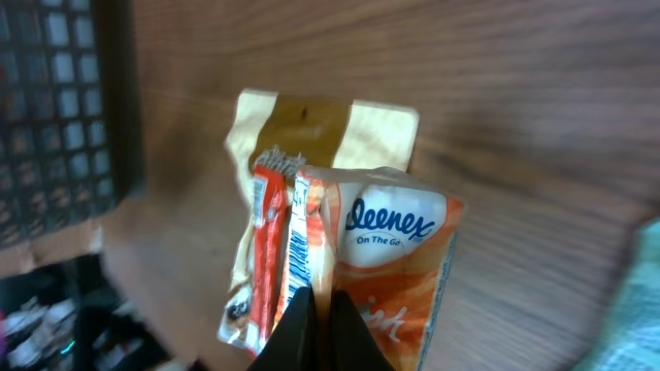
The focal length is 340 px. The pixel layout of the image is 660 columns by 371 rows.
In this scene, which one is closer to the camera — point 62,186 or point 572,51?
point 572,51

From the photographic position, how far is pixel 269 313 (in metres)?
0.235

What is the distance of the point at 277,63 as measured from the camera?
9.43 inches

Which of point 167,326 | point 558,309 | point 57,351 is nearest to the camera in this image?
point 558,309

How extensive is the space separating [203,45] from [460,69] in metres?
0.232

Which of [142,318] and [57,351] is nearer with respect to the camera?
[142,318]

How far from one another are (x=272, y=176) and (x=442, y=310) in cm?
13.1

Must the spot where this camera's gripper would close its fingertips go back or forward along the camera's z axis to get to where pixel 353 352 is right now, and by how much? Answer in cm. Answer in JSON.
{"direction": "back", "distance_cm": 3.5}

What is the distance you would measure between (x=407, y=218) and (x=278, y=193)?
0.459ft

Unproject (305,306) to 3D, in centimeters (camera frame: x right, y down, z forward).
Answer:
(-0.5, 2.9, 8.0)

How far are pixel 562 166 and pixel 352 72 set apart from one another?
119 millimetres

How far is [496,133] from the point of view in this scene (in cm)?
15.4

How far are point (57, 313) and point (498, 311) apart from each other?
3.012 meters

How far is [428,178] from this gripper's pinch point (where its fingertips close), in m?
0.109

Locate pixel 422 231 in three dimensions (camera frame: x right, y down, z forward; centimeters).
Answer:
(2.5, 1.3, 8.9)

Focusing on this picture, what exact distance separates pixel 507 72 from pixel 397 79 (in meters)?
0.055

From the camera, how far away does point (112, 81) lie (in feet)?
1.264

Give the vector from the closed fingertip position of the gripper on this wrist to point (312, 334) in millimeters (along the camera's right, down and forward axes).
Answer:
(-3, 1, -15)

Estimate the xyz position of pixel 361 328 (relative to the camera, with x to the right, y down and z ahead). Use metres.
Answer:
(0.007, 0.030, 0.068)

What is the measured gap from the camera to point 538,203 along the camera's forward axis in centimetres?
14.8

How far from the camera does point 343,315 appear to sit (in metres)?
0.075

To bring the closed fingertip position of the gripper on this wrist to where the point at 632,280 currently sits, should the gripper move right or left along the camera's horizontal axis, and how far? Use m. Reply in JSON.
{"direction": "right", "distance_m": 0.107}

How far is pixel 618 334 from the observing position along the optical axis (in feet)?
0.390

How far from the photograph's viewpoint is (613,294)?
137 mm

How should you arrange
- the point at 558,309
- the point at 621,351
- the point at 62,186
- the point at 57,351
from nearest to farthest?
1. the point at 621,351
2. the point at 558,309
3. the point at 62,186
4. the point at 57,351

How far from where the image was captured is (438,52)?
0.164 metres

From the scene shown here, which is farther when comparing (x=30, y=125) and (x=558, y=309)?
(x=30, y=125)
